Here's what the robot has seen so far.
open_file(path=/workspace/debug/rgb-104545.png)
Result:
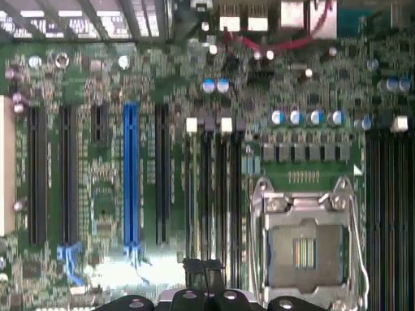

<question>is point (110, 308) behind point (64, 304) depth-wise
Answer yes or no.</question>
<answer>no</answer>
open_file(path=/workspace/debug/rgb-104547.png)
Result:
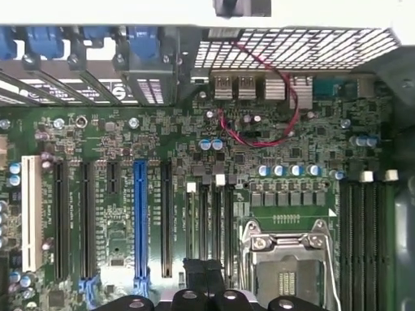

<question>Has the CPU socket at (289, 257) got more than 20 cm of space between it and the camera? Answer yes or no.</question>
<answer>yes</answer>
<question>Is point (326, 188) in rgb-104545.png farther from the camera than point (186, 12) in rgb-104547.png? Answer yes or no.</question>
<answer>yes</answer>
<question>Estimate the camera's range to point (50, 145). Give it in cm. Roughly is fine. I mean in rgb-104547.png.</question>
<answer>24 cm</answer>
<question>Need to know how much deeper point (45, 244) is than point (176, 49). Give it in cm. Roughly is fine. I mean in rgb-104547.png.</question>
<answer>9 cm</answer>
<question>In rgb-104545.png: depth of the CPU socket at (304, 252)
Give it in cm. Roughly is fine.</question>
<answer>22 cm</answer>
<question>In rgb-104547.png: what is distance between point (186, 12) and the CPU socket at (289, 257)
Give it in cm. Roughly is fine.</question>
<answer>22 cm</answer>
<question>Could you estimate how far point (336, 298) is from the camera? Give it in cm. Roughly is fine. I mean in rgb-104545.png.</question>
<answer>22 cm</answer>
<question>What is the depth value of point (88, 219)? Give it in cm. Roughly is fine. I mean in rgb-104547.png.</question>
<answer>24 cm</answer>
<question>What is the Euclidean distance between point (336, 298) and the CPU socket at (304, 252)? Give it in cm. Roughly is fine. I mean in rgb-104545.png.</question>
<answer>4 cm</answer>
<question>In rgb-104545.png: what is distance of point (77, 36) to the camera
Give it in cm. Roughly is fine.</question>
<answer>20 cm</answer>
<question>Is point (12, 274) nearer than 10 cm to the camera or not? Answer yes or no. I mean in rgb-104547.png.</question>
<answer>no</answer>
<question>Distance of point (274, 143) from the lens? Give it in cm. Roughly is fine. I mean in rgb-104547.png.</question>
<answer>26 cm</answer>
